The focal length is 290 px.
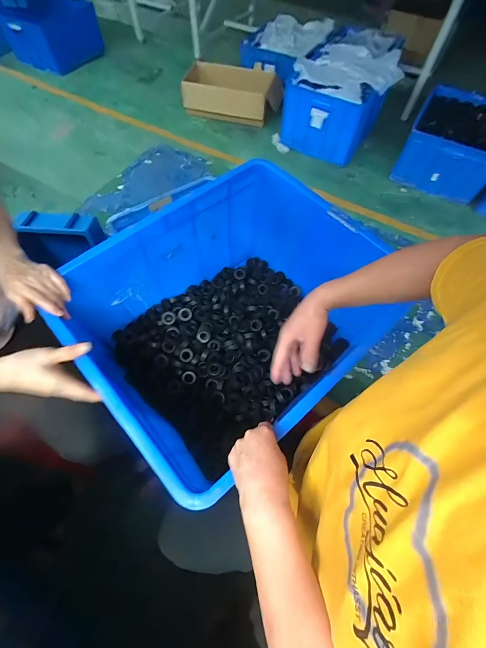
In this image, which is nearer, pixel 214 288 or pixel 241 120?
pixel 214 288

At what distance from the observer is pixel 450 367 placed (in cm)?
23.9

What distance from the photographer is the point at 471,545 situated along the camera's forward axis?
167mm

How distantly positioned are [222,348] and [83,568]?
76.5cm

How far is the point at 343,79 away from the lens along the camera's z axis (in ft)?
6.73

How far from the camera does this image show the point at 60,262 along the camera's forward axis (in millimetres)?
1249

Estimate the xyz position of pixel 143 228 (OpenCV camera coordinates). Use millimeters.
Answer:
(-204, -196, 585)

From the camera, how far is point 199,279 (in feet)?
3.01

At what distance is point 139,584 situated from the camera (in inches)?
33.96

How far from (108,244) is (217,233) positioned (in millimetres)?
328

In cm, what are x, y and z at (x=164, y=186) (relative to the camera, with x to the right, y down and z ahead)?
(-49.1, -86.2, 178.7)

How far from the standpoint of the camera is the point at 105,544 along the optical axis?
2.949 feet

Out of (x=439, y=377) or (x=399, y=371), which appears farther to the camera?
(x=399, y=371)

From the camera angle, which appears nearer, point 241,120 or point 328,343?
point 328,343

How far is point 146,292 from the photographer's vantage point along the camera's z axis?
773 mm

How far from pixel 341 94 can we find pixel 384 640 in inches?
100.44

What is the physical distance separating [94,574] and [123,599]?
110mm

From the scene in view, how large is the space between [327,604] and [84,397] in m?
0.42

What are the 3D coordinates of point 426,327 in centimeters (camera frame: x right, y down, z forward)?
(89.1, 1.7, 139.2)

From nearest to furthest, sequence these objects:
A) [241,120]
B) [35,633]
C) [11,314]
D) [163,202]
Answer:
[11,314] → [35,633] → [163,202] → [241,120]

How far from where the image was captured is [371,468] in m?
0.25

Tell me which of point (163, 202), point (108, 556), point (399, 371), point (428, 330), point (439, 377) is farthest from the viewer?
point (428, 330)

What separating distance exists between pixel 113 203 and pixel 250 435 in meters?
1.86
